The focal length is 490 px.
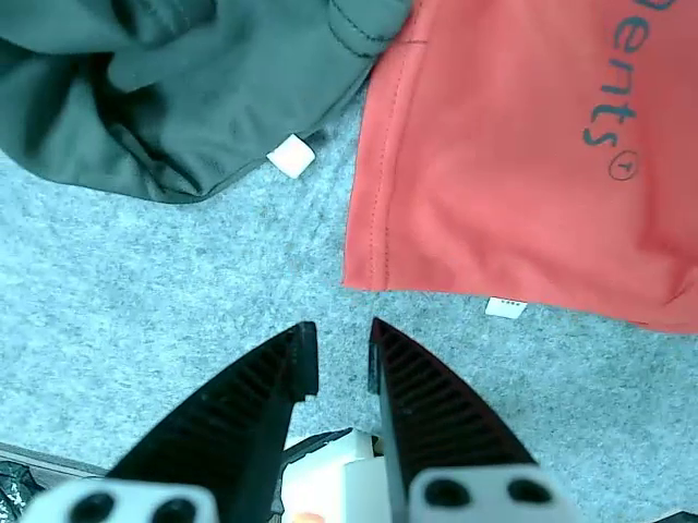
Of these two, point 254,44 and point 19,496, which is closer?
point 254,44

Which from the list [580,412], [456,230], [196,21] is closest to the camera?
[196,21]

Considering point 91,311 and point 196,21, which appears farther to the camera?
point 91,311

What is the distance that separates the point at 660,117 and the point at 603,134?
0.068ft

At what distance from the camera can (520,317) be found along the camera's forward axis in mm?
232

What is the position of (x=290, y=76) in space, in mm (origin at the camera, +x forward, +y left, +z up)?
(165, 15, 59)

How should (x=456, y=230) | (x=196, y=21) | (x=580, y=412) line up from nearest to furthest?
1. (x=196, y=21)
2. (x=456, y=230)
3. (x=580, y=412)

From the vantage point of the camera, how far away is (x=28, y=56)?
148 millimetres

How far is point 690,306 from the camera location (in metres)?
0.207

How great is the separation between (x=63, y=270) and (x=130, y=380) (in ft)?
0.214

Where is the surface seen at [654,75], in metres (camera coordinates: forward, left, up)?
(0.178, -0.115, 0.065)

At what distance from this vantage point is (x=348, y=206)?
8.07 inches

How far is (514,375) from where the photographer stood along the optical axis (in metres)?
0.249

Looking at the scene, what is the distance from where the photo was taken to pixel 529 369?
248 mm

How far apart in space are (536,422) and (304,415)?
123 millimetres

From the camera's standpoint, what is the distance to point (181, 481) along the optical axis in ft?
0.258

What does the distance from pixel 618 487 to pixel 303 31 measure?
1.019ft

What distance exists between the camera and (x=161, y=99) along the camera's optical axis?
0.178 m

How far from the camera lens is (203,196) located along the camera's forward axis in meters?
0.192

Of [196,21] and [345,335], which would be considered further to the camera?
[345,335]

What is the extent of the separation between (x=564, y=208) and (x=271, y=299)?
129 millimetres

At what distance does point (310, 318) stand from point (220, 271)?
4.6 centimetres

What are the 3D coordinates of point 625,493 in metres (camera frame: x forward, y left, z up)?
(0.300, -0.176, -0.144)
